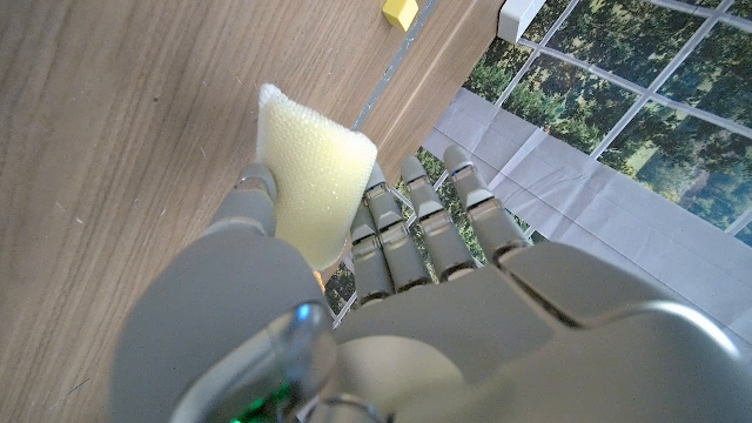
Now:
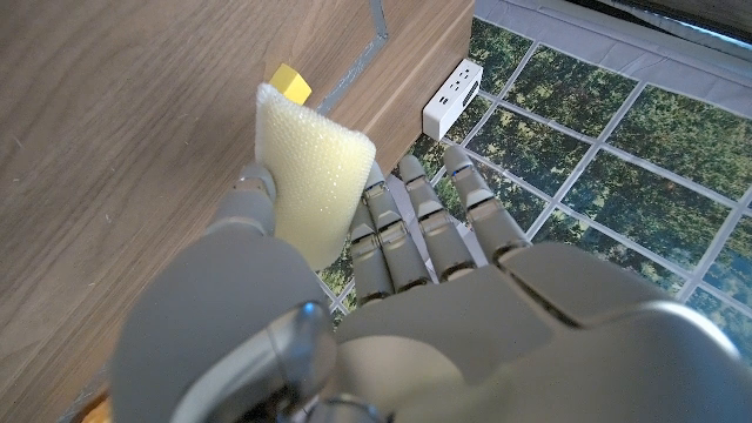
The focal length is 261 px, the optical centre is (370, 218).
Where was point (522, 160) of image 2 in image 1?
[613, 50]
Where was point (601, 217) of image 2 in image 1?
[704, 103]
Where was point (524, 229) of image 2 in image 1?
[609, 126]
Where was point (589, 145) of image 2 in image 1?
[704, 18]
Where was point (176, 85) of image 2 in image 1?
[329, 24]
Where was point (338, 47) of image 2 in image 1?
out of view
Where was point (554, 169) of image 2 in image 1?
[652, 56]
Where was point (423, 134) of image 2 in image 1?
[497, 38]
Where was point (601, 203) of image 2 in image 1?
[707, 87]
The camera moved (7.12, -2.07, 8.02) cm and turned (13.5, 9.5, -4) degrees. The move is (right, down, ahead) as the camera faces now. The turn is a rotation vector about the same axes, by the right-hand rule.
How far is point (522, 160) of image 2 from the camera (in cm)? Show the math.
Match in image 1: (613, 50)
Lens distortion: small, but non-square pixels can throw off triangulation
Depth by eye ≈ 50.3 cm
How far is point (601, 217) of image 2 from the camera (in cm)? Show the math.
Match in image 1: (704, 103)
Lens distortion: small, but non-square pixels can throw off triangulation
Depth by eye ≈ 43.6 cm
